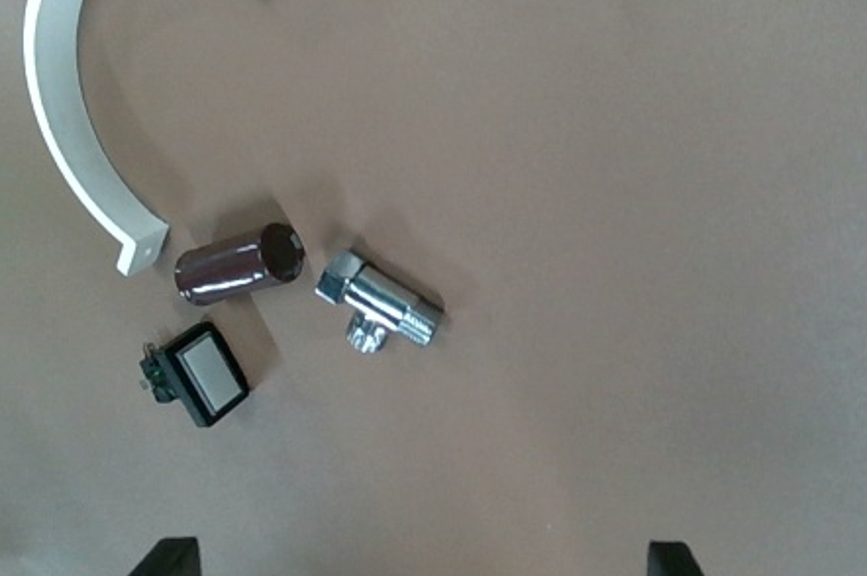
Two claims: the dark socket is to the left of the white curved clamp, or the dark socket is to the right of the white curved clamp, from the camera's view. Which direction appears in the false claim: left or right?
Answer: left
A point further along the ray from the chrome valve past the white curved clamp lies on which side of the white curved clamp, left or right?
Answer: left
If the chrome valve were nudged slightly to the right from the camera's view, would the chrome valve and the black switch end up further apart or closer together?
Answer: further apart
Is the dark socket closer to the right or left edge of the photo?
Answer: left
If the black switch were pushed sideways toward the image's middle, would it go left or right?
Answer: right
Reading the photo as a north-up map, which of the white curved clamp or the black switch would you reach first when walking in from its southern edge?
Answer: the black switch
